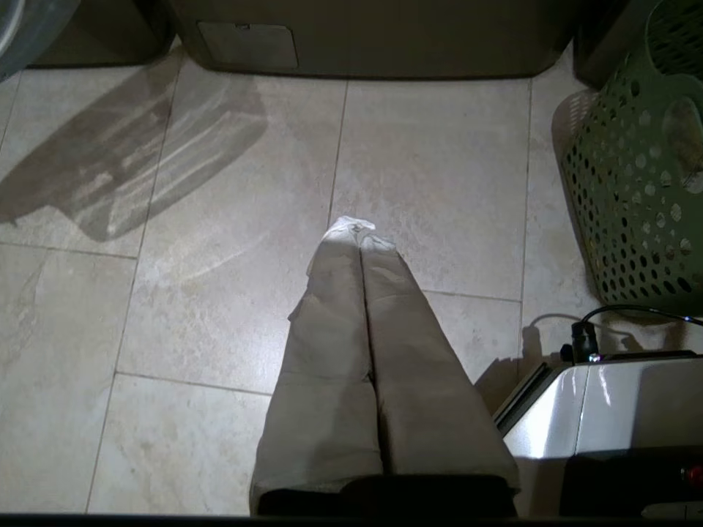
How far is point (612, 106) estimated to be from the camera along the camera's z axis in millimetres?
635

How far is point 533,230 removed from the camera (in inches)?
32.15

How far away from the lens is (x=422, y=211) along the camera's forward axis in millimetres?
827

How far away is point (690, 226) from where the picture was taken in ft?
1.71

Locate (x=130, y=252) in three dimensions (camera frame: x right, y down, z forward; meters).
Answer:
(-0.392, -0.019, 0.817)

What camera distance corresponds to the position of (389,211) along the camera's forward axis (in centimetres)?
82.8

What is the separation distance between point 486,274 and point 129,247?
61.7 centimetres

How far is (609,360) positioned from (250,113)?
2.276 ft

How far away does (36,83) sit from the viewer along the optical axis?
89.6 cm

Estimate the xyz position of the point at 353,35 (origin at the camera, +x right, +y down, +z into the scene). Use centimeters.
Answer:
(0.2, -36.2, 76.0)

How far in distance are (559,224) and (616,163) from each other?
0.589 feet

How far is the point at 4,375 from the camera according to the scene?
2.541 feet

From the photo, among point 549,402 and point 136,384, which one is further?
point 136,384

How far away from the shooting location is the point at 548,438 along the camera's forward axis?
0.53 metres

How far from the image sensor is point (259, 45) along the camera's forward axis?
31.33 inches

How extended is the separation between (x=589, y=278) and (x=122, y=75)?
3.024 ft

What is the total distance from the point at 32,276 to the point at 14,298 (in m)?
0.05

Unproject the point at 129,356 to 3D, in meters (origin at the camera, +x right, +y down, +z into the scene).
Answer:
(-0.376, 0.157, 0.778)

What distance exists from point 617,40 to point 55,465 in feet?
3.70

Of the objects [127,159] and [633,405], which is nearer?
[633,405]

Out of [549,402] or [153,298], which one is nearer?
[549,402]
